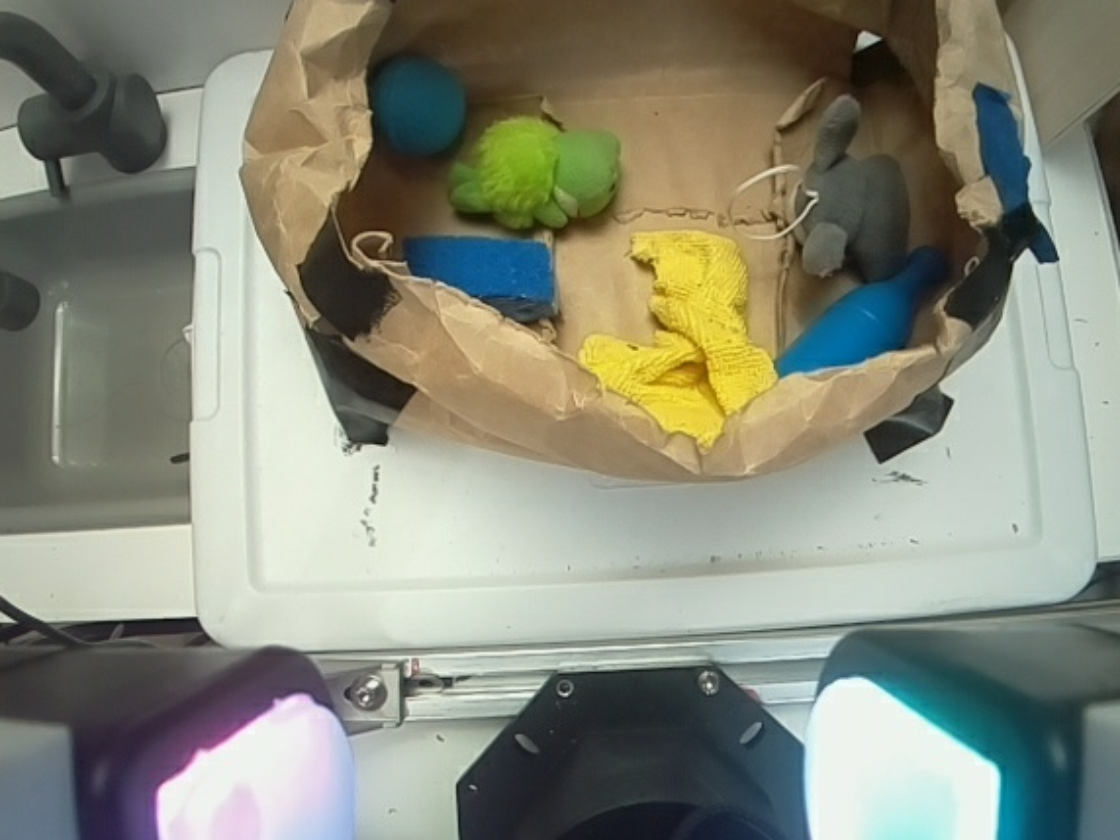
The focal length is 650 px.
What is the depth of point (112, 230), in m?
0.358
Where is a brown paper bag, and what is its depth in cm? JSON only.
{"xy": [527, 384], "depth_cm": 16.8}
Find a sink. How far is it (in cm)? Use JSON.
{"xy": [65, 374], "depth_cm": 39.6}
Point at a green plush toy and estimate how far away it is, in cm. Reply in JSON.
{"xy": [535, 173], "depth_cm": 26.2}
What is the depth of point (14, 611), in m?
0.307
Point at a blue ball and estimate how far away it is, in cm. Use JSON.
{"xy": [418, 104], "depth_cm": 27.1}
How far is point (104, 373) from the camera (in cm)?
39.5
